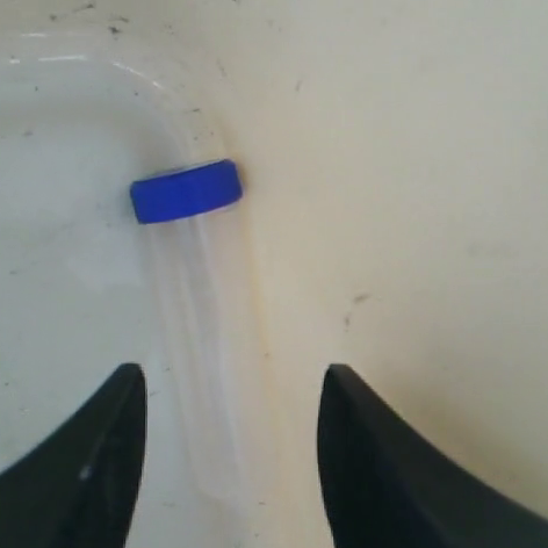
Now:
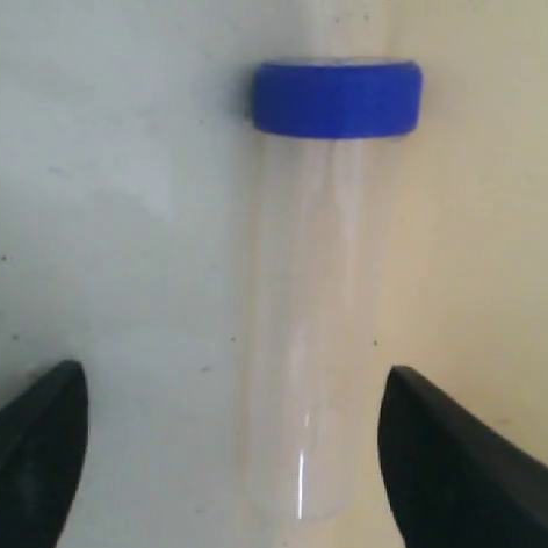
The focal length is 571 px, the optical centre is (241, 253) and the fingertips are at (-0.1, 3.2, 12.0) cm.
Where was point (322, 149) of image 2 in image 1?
[186, 224]
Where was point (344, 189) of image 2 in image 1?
[209, 246]
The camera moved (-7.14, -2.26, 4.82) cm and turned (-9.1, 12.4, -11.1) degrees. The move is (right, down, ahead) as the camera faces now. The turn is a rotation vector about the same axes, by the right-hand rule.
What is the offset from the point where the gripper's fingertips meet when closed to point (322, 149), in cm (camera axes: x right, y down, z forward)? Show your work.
Same point in image 1: (186, 224)
Lens distortion: small
Without the rotation = (186, 224) rotated by (9.1, -12.4, 11.1) degrees = (71, 105)
Shift in x = 71 - 322 = -251 px
Pixels from centre = 71 - 241 = -170 px
Depth = (focal length * move right - pixels from centre * move ahead) / shift = (571 * (-7.14) - (-170) * 4.82) / (-251) = (-4076.94 - (-819.4)) / (-251) = -3257.54 / (-251) = 13.0 cm
Right of the camera = (x - centre x) * depth / focal length = (322 - 241) * 13.0 / 571 = 1.8 cm
Down from the camera = (y - centre y) * depth / focal length = (149 - 253) * 13.0 / 571 = -2.4 cm
From the fingertips = (right, down, depth) - fingertips = (1.8, -2.4, 13.0) - (-0.1, 3.2, 12.0) = (1.9, -5.6, 1.0) cm
Between the fingers? no
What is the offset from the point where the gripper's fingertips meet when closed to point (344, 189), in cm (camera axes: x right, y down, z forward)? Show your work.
Same point in image 1: (209, 246)
Lens distortion: small
Without the rotation = (209, 246) rotated by (9.1, -12.4, 11.1) degrees = (92, 134)
Shift in x = 92 - 344 = -252 px
Pixels from centre = 92 - 241 = -149 px
Depth = (focal length * move right - pixels from centre * move ahead) / shift = (571 * (-7.14) - (-149) * 4.82) / (-252) = (-4076.94 - (-718.18)) / (-252) = -3358.76 / (-252) = 13.3 cm
Right of the camera = (x - centre x) * depth / focal length = (344 - 241) * 13.3 / 571 = 2.4 cm
Down from the camera = (y - centre y) * depth / focal length = (189 - 253) * 13.3 / 571 = -1.5 cm
From the fingertips = (right, down, depth) - fingertips = (2.4, -1.5, 13.3) - (-0.1, 3.2, 12.0) = (2.5, -4.7, 1.3) cm
Between the fingers? no
